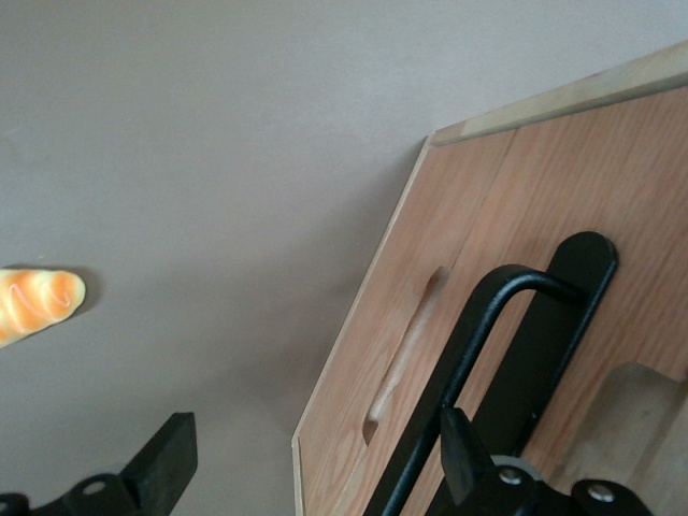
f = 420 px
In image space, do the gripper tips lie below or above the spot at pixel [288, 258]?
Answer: below
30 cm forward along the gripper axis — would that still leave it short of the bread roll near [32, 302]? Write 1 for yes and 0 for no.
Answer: 0
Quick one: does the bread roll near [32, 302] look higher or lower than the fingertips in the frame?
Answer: higher
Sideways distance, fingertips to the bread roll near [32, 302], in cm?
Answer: 23.4 cm to the left
